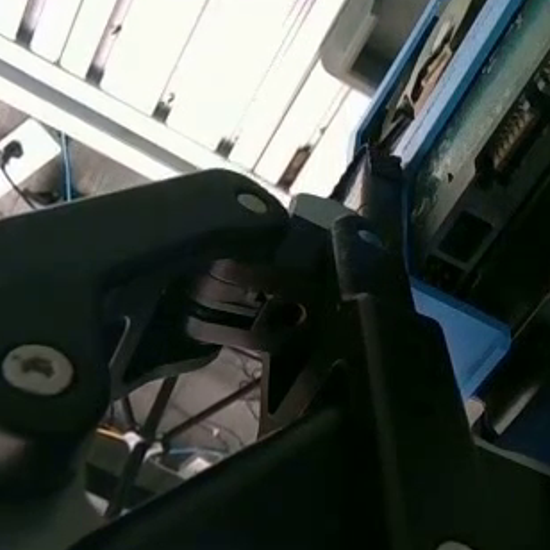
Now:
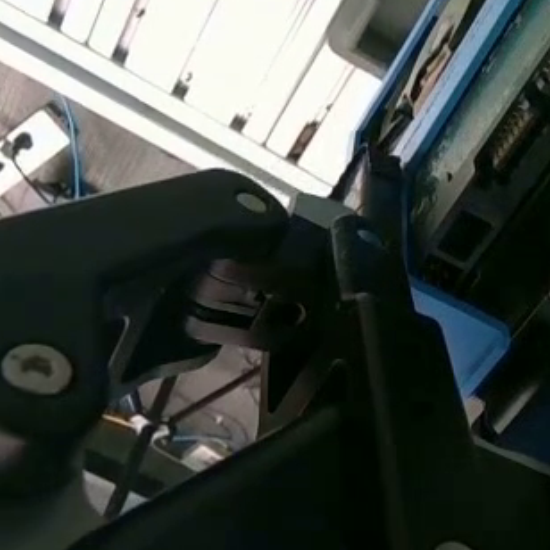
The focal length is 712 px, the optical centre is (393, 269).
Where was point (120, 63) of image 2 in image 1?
[95, 84]
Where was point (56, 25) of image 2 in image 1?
[25, 43]
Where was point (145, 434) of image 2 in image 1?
[138, 452]
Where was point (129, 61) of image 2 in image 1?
[105, 82]
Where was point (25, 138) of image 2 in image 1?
[16, 146]
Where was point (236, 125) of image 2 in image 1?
[222, 150]
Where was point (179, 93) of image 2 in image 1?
[160, 116]
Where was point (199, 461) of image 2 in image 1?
[195, 472]
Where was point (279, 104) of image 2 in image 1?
[269, 128]
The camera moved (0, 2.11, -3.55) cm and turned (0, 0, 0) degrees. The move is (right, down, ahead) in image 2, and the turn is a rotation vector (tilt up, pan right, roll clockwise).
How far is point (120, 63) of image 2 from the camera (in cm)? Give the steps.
Match in image 1: (95, 84)
Lens distortion: small
Corrected for the turn = (95, 84) rotated by (0, 0, 0) degrees = (95, 84)
Shift in x = 95 - 120 = -25 px
Pixels from centre = 95 - 393 = -298 px
Depth = (focal length * move right - pixels from centre * move ahead) / shift = (712 * 0 - (-298) * (-3.55)) / (-25) = (0 - 1057.9) / (-25) = -1057.9 / (-25) = 42.3 cm
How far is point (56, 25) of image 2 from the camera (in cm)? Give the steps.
Match in image 1: (25, 43)
Lens distortion: small
Corrected for the turn = (25, 43) rotated by (0, 0, 0) degrees = (25, 43)
Shift in x = 25 - 56 = -31 px
Pixels from centre = 25 - 393 = -368 px
Depth = (focal length * move right - pixels from centre * move ahead) / shift = (712 * 0 - (-368) * (-3.55)) / (-31) = (0 - 1306.4) / (-31) = -1306.4 / (-31) = 42.1 cm
